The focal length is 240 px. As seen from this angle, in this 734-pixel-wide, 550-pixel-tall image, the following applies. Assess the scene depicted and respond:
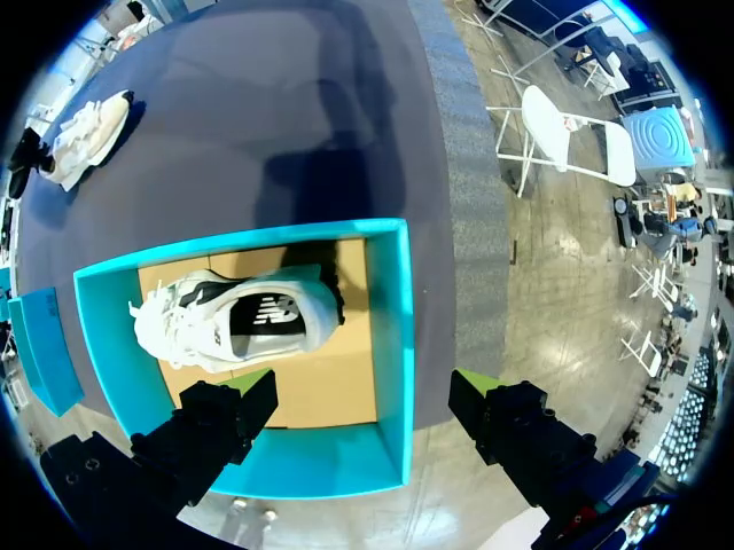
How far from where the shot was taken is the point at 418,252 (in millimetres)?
322

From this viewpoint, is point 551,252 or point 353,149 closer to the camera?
point 353,149

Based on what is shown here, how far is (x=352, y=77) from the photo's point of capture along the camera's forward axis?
0.272 meters

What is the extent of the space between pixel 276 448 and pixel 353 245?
31.0 cm

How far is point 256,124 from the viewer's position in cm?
26.1

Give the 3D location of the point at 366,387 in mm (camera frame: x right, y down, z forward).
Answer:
(2, 156, 329)

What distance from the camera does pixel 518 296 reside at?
1269 millimetres

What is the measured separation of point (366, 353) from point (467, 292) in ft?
0.575

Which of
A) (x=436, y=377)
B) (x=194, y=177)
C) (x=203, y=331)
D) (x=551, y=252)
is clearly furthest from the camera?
(x=551, y=252)

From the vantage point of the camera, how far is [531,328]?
1.331 metres

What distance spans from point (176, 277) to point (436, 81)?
50.7 centimetres

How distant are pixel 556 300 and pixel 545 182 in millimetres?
839

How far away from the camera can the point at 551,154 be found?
705 mm

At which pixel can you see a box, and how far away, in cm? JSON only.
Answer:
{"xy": [390, 345], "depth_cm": 22.4}

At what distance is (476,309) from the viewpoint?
35.3cm

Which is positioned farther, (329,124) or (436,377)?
(436,377)

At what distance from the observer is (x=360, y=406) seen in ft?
1.086

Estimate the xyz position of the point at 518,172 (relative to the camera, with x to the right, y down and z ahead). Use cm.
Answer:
(94.2, -66.4, 116.0)
